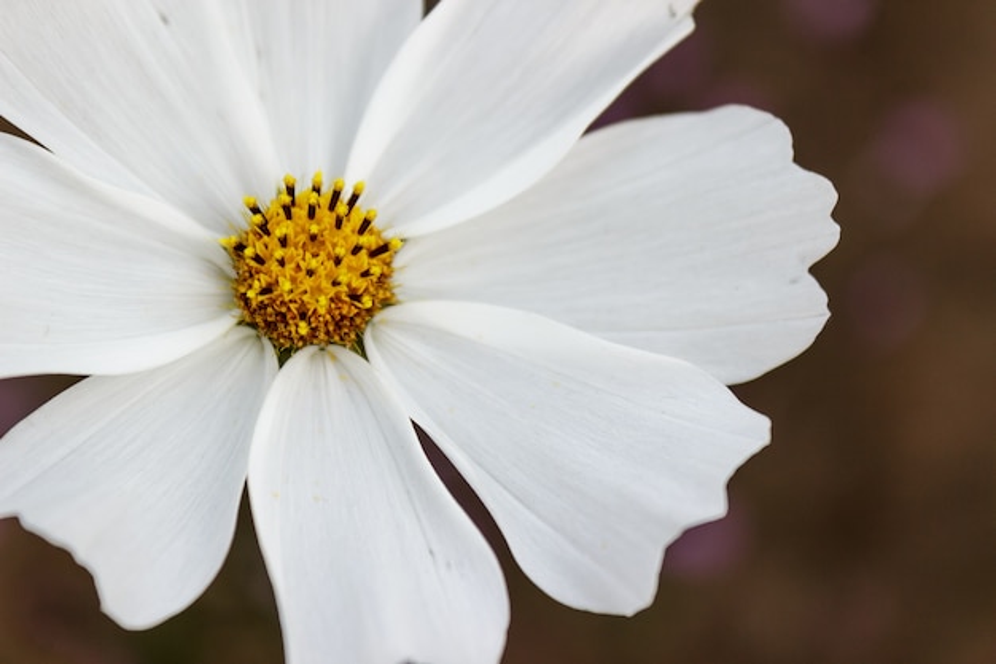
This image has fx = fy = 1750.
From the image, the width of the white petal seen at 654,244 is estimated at 18 mm.
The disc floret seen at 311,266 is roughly 13 mm across.
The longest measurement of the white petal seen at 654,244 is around 34 mm.
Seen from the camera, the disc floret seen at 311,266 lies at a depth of 131 mm.
